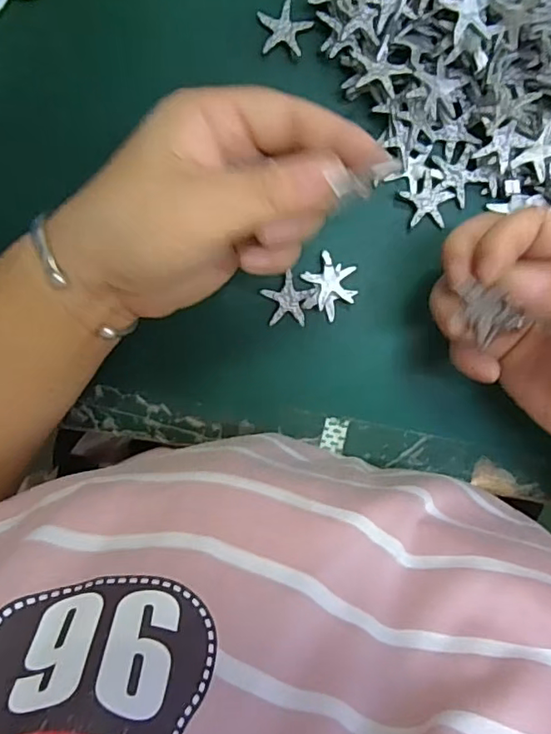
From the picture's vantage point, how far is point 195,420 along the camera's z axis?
0.299 meters

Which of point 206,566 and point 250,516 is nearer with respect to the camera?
point 206,566

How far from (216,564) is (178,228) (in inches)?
4.42

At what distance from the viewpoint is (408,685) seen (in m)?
0.169

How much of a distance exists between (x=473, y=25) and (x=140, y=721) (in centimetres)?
30.1

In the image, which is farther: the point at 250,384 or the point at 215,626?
the point at 250,384

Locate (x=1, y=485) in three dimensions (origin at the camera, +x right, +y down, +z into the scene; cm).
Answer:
(-12.0, 5.2, 24.2)

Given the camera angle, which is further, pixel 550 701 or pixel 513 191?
pixel 513 191

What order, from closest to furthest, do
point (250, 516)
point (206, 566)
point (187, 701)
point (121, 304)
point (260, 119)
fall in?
point (187, 701)
point (206, 566)
point (250, 516)
point (260, 119)
point (121, 304)

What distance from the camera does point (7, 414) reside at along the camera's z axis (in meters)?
0.230

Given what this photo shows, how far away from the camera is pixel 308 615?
0.544 feet

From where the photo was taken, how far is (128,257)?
0.197m

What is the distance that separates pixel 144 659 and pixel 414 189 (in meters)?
0.252

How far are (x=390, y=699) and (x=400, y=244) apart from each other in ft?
0.698

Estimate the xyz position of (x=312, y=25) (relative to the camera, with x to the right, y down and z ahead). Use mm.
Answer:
(19, -172, 279)

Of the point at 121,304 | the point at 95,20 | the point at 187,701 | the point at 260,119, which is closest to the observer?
the point at 187,701

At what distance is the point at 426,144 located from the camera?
0.948 feet

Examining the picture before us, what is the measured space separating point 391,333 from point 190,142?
15.3 cm

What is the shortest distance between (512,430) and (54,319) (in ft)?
0.801

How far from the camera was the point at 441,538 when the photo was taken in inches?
8.67

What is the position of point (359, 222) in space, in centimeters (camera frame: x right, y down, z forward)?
(4.5, -7.6, 29.3)

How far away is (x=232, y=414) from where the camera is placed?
302mm

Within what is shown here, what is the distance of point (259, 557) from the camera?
6.57 inches
